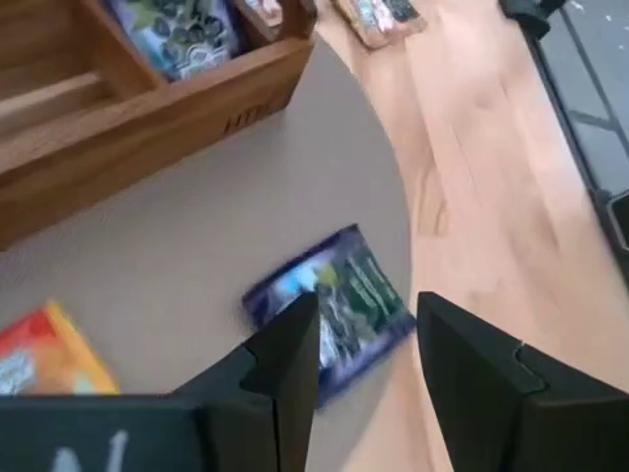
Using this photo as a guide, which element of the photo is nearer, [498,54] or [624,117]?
[498,54]

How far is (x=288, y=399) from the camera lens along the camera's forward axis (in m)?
0.067

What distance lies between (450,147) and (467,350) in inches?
9.53

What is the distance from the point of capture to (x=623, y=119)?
213.4cm

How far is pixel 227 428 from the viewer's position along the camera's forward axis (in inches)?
1.58

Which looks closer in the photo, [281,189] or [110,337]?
[110,337]

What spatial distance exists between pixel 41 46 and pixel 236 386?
19.6cm

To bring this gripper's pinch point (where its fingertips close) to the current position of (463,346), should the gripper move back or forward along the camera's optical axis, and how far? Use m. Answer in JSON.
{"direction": "back", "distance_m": 0.033}

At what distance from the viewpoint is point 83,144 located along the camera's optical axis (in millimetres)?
152

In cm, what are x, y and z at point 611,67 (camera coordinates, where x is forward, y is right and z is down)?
(234.9, 170.4, -96.8)

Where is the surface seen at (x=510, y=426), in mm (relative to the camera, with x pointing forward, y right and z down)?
(61, 29, 28)

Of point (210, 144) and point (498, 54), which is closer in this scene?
point (210, 144)

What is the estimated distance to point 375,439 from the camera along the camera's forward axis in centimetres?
18.9

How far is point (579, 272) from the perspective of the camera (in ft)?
0.942

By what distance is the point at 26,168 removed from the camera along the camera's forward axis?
0.462 ft

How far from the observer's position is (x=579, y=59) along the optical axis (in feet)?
7.372

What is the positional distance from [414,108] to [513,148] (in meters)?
0.088

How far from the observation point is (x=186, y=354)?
0.580 ft

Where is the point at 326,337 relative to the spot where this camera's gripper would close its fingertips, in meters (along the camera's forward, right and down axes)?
(0.080, -0.009, 0.025)

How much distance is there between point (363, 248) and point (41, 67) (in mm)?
170

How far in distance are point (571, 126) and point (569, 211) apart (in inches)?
4.05

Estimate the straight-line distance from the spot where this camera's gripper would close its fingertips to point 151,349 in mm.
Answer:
106

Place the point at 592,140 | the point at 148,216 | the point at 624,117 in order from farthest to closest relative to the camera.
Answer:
the point at 624,117
the point at 592,140
the point at 148,216

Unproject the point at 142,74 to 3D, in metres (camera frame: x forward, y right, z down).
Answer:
(0.176, -0.070, -0.066)

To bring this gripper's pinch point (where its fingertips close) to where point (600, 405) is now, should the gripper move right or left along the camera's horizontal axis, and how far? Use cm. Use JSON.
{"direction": "right", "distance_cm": 1.6}

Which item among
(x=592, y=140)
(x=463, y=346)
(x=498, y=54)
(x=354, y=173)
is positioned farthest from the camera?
(x=592, y=140)

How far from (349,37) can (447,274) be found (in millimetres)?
183
